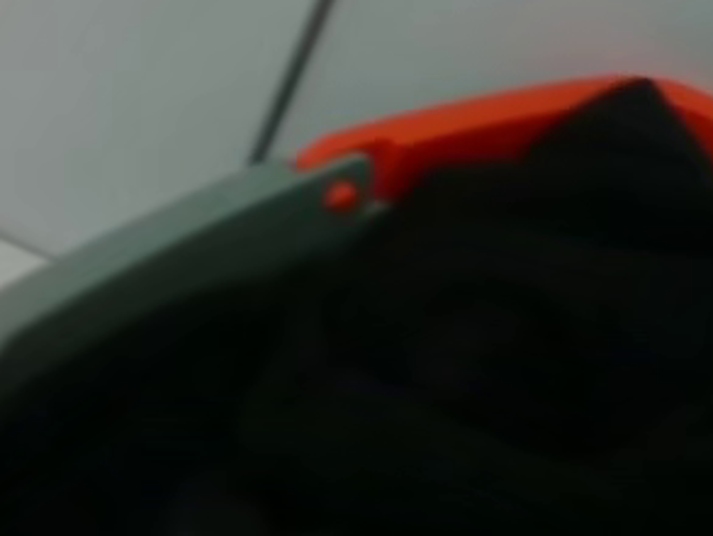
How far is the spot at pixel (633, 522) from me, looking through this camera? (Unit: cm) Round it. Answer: 30 centimetres.
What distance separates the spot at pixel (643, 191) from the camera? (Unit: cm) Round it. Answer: 35 centimetres.
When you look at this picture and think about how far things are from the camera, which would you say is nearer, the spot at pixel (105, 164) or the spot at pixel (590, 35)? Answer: The spot at pixel (590, 35).
